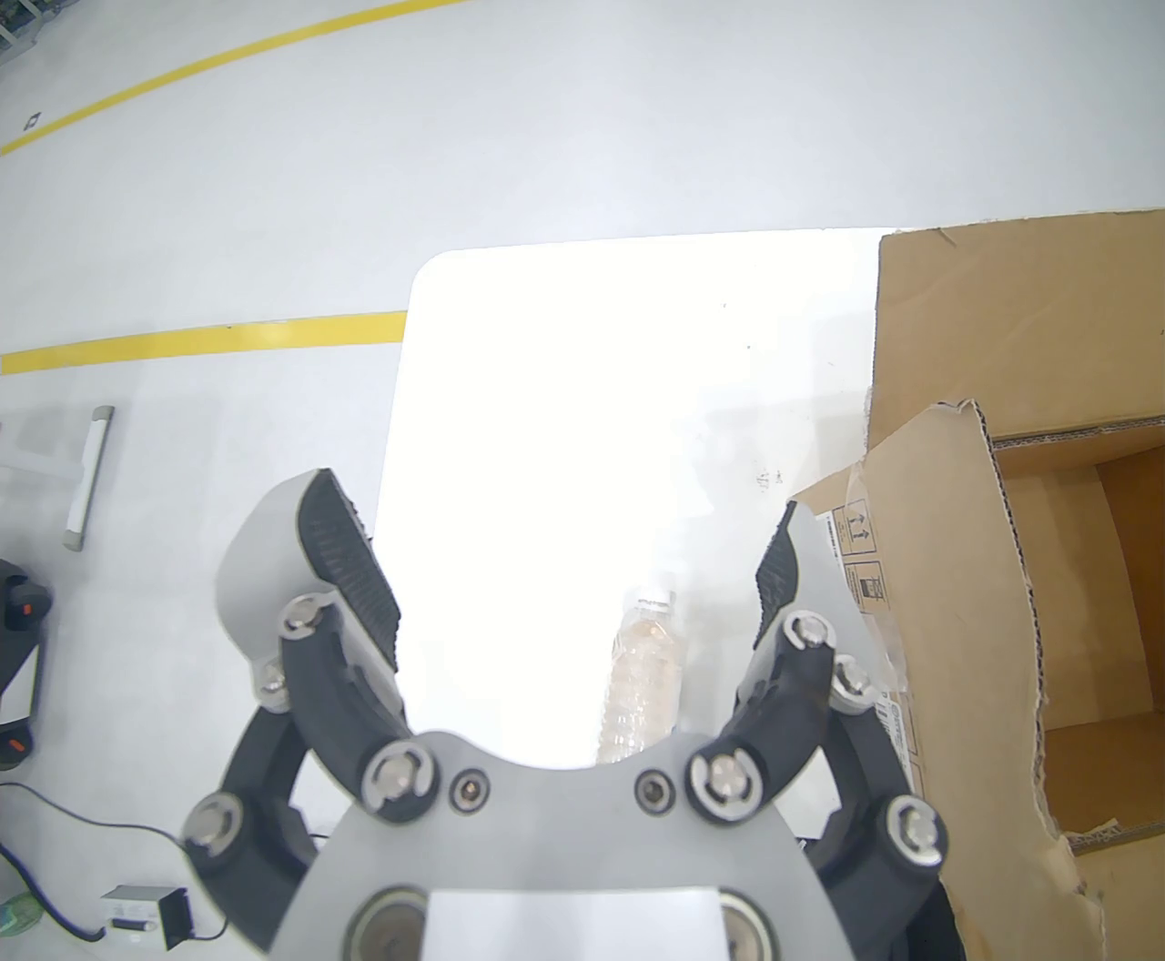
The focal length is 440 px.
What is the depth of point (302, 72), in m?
1.558
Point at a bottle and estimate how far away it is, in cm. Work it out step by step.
Location: (642, 679)
Endpoints: (609, 673), (681, 684)
Span in pixels = √((681 − 609)² + (684 − 673)²) = 73 px
Physical span ≈ 6.7 cm
Distance from the camera = focal length × physical span ÷ span in pixels = 440 × 6.7 ÷ 73 = 40.4 cm
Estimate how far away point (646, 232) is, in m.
1.178
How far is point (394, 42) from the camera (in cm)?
150.8
